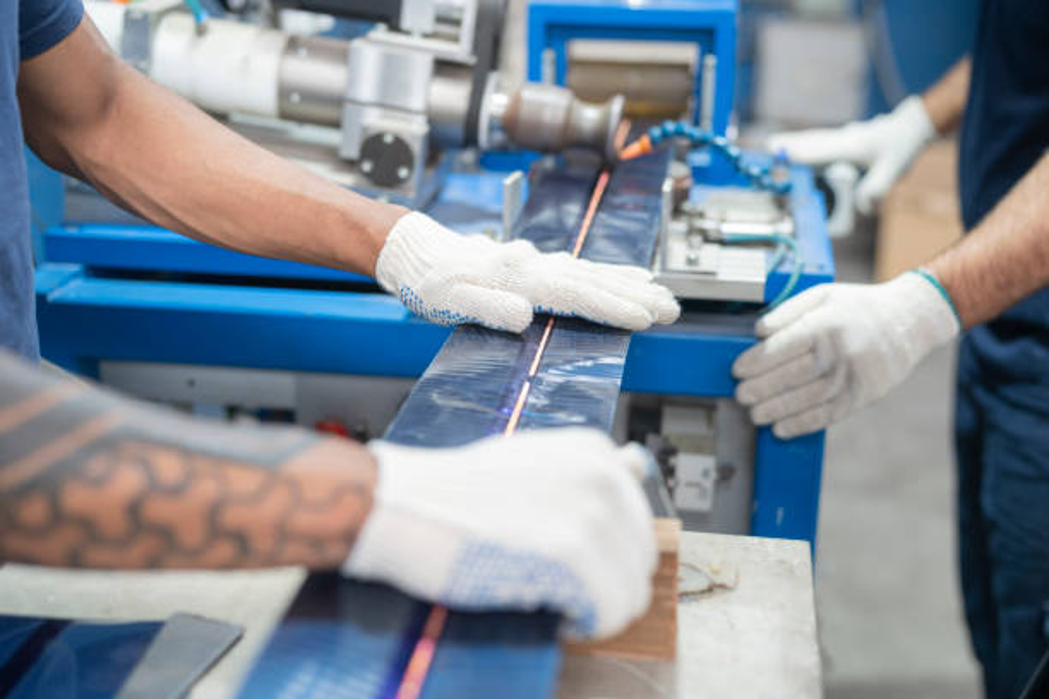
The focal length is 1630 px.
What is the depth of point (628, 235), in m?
1.445
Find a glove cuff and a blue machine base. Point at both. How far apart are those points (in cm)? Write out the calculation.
Glove cuff: at (401, 531), depth ≈ 100.7 cm
Blue machine base: at (379, 321), depth ≈ 146.5 cm
Offset in the image plane ≈ 14.9 cm
Depth offset = 146.5 - 100.7 = 45.8 cm
Distance = √(offset in the image plane² + depth offset²) = √(14.9² + 45.8²) = 48.2 cm
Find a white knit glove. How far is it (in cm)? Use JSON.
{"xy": [515, 528], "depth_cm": 100.5}
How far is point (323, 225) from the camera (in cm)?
133.9
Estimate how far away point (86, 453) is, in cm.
98.4
